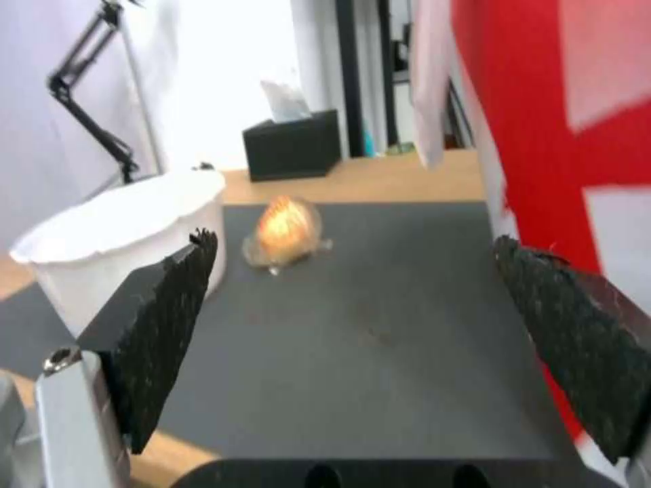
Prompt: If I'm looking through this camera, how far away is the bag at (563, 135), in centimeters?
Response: 14.1 centimeters

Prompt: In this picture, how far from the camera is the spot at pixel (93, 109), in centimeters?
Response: 101.4 centimeters

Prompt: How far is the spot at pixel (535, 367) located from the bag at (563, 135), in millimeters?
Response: 164 millimeters

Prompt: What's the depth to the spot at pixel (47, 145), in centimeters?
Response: 102.5 centimeters

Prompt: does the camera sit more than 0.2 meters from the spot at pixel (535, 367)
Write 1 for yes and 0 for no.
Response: 1

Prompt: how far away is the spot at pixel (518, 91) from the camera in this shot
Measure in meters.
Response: 0.157 meters

